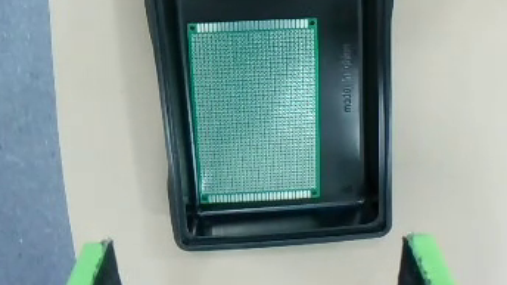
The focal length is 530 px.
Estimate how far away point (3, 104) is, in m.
1.209
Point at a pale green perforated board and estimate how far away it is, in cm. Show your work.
Location: (254, 70)
Edge pixels: (252, 20), (260, 200)
Size in the image = sqrt((260 - 252)^2 + (200 - 20)^2) = 180 px
Actual size: about 11.8 cm
Depth = focal length * actual size / size in the image = 530 * 11.8 / 180 = 34.7 cm
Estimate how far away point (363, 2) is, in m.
0.310
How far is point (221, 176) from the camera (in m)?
0.341
